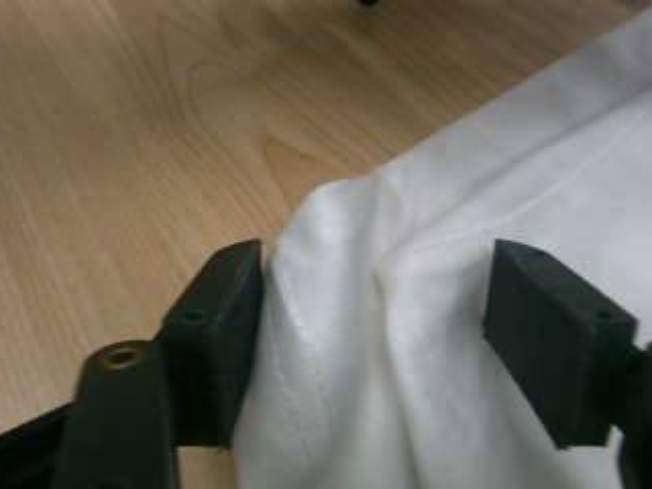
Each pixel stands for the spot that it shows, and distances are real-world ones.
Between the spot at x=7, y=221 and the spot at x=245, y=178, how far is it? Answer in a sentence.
The vector from the spot at x=245, y=178 to the spot at x=7, y=221 has a length of 6.6 centimeters.

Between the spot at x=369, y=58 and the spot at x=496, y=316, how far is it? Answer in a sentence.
The vector from the spot at x=496, y=316 to the spot at x=369, y=58 has a length of 10.4 centimeters.

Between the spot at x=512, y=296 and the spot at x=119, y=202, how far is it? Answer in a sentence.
The vector from the spot at x=119, y=202 to the spot at x=512, y=296 has a length of 10.5 centimeters.

